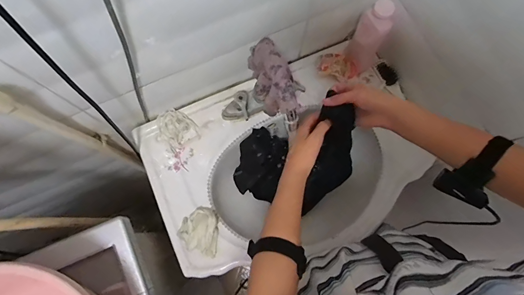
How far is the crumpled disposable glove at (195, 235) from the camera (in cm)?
64.1
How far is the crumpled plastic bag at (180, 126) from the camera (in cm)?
70.7
